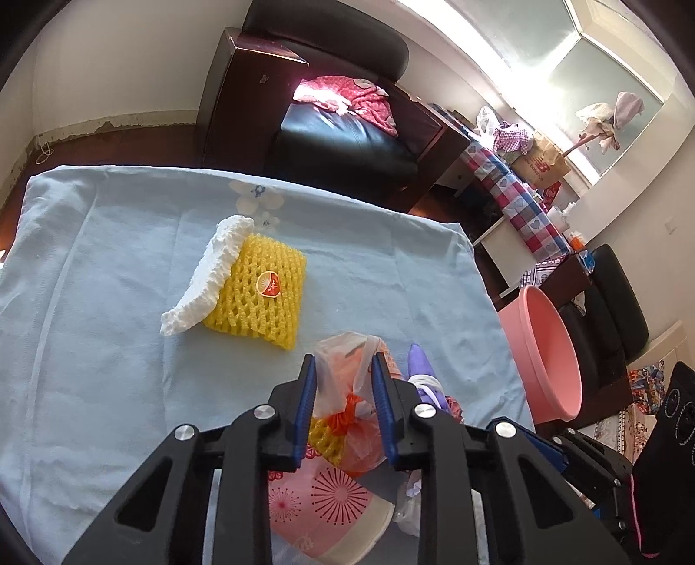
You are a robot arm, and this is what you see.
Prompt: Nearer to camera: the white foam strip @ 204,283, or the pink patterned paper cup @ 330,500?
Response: pink patterned paper cup

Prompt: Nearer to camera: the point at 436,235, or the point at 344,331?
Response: point at 344,331

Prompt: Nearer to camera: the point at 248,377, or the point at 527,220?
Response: point at 248,377

